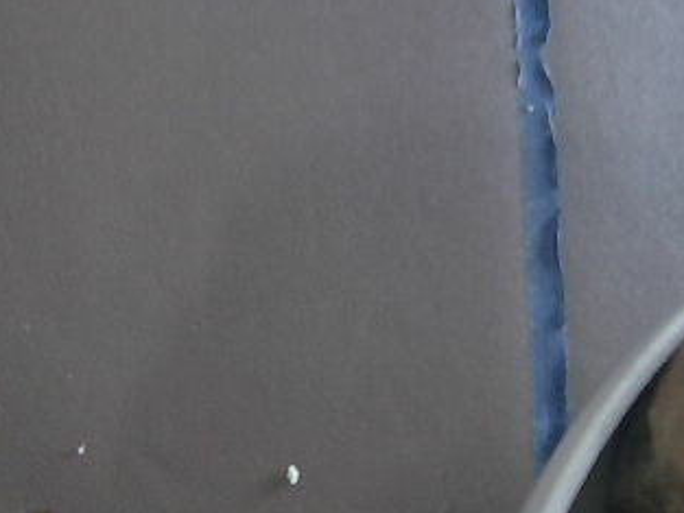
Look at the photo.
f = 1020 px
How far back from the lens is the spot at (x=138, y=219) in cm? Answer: ~19.6 cm
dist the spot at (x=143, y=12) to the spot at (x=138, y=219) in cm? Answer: ~4.0 cm
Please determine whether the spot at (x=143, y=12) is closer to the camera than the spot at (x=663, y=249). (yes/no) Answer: Yes
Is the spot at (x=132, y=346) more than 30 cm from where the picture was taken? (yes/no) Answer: No
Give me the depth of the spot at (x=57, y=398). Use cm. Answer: ~18.8 cm
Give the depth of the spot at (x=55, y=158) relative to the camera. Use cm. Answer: ~19.1 cm
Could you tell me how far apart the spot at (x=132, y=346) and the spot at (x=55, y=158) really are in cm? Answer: ~3.8 cm
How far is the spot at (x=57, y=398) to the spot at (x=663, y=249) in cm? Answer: ~14.3 cm
